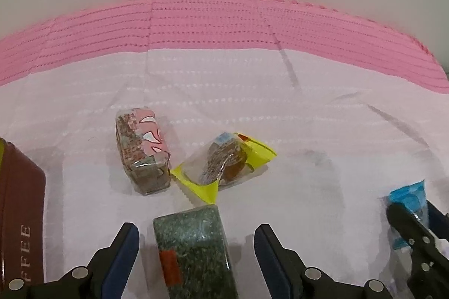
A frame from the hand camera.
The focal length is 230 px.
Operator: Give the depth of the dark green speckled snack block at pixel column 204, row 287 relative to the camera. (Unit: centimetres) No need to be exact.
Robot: The depth is 10 centimetres.
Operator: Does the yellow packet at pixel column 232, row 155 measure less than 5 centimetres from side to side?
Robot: Yes.
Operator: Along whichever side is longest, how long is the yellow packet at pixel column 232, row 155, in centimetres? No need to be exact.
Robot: About 5 centimetres.
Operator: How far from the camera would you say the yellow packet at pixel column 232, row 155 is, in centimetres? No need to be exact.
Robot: It's roughly 14 centimetres from the lens.
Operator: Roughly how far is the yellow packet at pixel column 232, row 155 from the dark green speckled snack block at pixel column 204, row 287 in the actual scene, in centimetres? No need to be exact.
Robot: Roughly 8 centimetres in a straight line.
